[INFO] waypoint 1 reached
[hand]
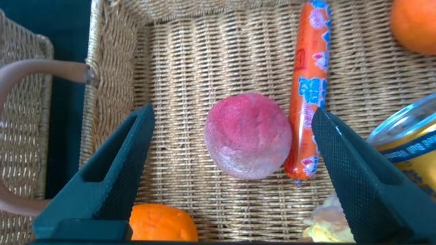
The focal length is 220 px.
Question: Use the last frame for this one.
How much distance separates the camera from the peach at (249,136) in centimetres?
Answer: Approximately 16.0 cm

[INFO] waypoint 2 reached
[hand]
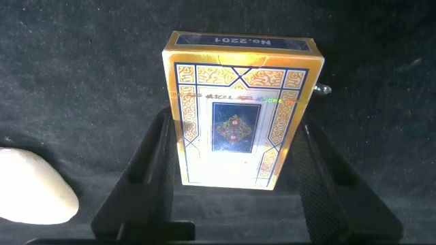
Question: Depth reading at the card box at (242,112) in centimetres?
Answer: Approximately 11.2 cm

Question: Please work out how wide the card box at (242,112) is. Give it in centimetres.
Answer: Approximately 6.6 cm

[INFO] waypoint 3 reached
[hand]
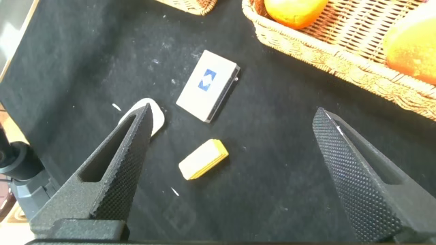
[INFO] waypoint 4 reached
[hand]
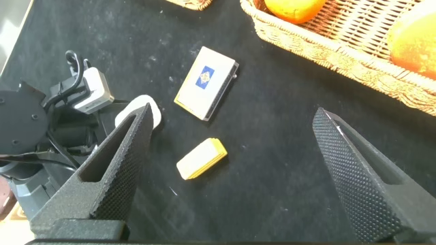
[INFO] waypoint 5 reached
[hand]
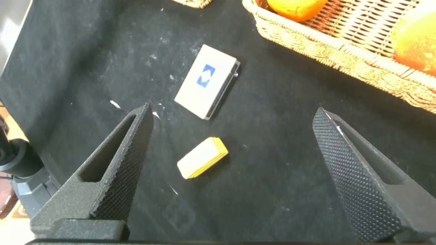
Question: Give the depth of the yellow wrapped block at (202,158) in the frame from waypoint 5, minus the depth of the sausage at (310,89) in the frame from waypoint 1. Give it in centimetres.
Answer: 11.1 cm

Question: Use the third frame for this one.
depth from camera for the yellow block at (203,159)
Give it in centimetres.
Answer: Approximately 30.9 cm

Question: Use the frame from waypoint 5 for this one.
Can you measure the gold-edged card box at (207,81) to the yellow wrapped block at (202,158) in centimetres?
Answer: Approximately 11.2 cm

